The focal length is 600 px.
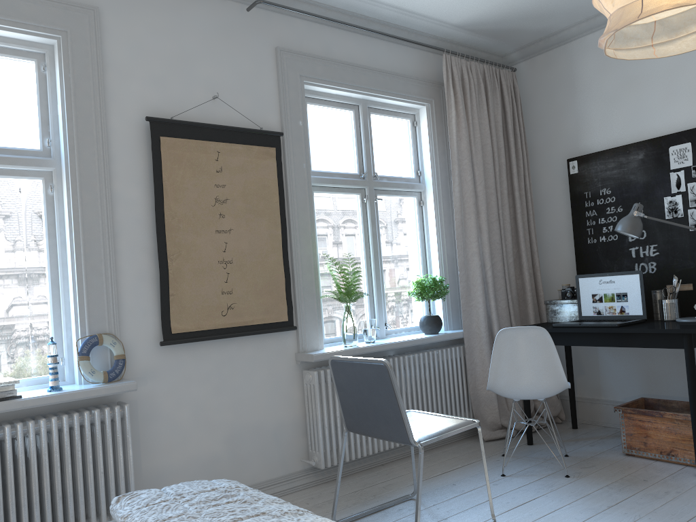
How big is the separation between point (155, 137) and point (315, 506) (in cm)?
203

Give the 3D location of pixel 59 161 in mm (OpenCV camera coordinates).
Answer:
(-1352, -519, 2824)

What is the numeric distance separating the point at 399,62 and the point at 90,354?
2.75 meters

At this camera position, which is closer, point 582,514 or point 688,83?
point 582,514

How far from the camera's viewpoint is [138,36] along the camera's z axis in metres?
3.03

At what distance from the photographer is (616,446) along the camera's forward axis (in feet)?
12.2

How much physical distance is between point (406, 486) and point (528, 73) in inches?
126

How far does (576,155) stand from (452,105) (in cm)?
101

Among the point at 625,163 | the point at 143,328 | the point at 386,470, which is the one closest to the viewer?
the point at 143,328

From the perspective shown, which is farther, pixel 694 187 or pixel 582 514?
pixel 694 187

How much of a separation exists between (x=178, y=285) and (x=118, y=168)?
63 cm

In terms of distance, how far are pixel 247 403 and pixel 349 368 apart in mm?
876

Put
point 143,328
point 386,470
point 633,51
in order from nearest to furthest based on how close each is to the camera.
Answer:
point 633,51, point 143,328, point 386,470

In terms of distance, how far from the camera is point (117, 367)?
2.77 metres

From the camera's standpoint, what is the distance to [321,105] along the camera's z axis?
12.6 feet

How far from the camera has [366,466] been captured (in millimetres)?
3651

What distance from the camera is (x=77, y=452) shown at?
2583 mm

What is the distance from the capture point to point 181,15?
10.4 ft

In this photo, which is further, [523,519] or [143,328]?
[143,328]

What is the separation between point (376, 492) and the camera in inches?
127

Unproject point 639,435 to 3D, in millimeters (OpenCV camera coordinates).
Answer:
(1672, 935, 3451)

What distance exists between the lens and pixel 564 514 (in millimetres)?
2732

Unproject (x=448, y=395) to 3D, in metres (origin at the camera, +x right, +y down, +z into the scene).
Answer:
(0.66, 0.82, 3.99)
